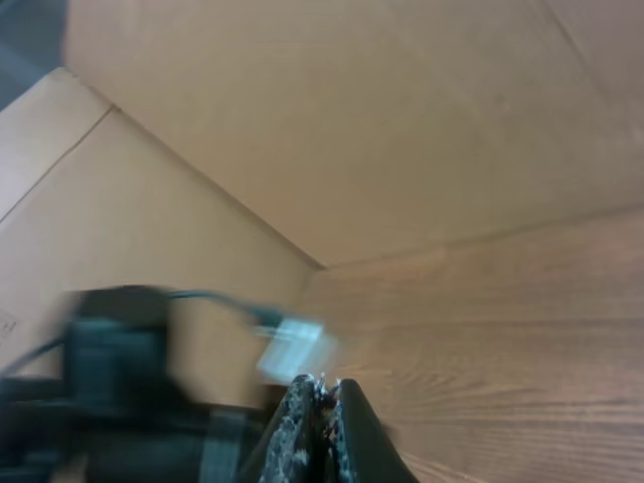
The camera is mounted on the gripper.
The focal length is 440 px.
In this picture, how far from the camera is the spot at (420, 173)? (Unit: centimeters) 69.5
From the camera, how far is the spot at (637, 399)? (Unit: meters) 0.432
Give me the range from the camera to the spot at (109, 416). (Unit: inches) 9.6
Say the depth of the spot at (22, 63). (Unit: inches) 102.2
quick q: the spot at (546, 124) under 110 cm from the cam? yes
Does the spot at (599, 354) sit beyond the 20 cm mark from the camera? yes
